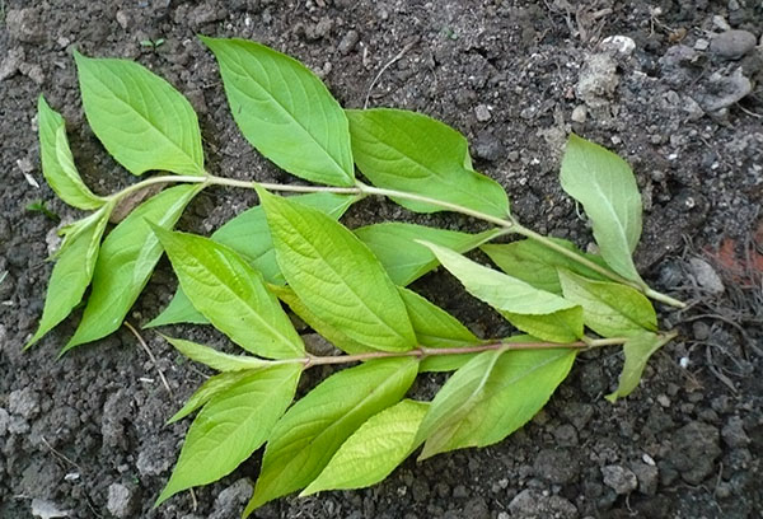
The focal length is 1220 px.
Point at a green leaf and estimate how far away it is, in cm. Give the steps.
Position in the image: (252, 249)
Edge pixels: (145, 326), (354, 196)
Span in the image = √((354 - 145)² + (326 - 196)²) = 246 px
True span ≈ 10.0 cm
Depth = focal length · true span / span in the image = 1220 · 10.0 / 246 = 49.6 cm
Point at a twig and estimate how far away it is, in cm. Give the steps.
Position in the image: (150, 356)
Edge pixels: (126, 321), (173, 398)
Span in the image = √((173 - 126)² + (398 - 321)²) = 90 px
True span ≈ 3.8 cm
Depth = focal length · true span / span in the image = 1220 · 3.8 / 90 = 51.5 cm
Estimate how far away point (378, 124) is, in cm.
48.8
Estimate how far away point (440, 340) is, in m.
0.476
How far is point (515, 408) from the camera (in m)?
0.465
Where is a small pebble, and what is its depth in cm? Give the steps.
Position in the image: (733, 43)
Edge pixels: (710, 48), (754, 40)
Span in the image = √((754 - 710)² + (48 - 40)²) = 45 px
True span ≈ 1.9 cm
Depth = focal length · true span / span in the image = 1220 · 1.9 / 45 = 51.5 cm
